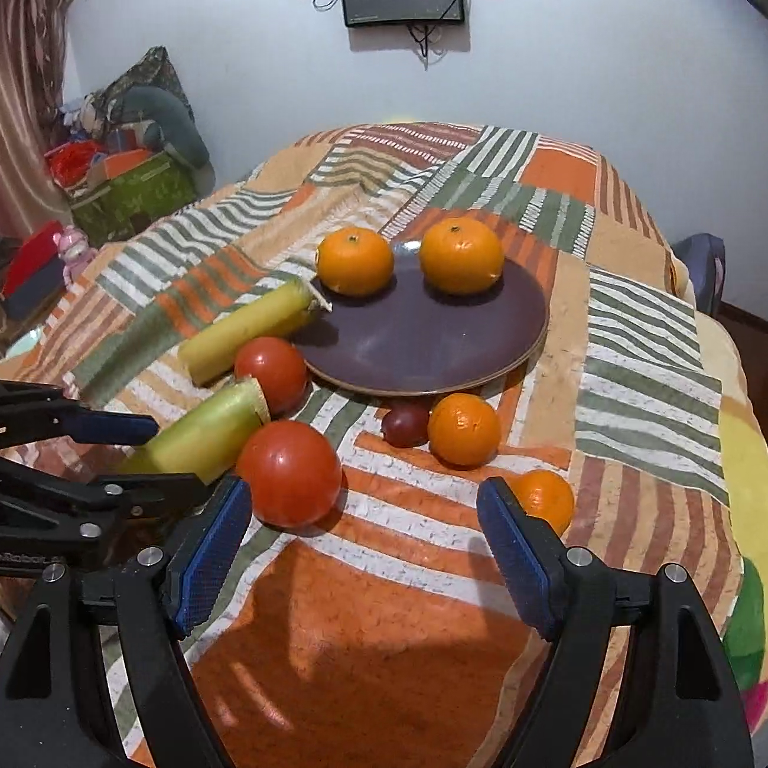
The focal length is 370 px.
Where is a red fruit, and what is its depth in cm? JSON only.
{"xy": [289, 465], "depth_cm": 14.6}
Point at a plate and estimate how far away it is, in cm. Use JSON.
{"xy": [410, 339], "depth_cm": 24.8}
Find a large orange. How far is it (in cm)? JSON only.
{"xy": [459, 251], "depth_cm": 24.1}
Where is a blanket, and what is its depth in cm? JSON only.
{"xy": [371, 638], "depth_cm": 11.8}
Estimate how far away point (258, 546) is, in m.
0.149
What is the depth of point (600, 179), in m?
0.419
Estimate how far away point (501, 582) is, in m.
0.132
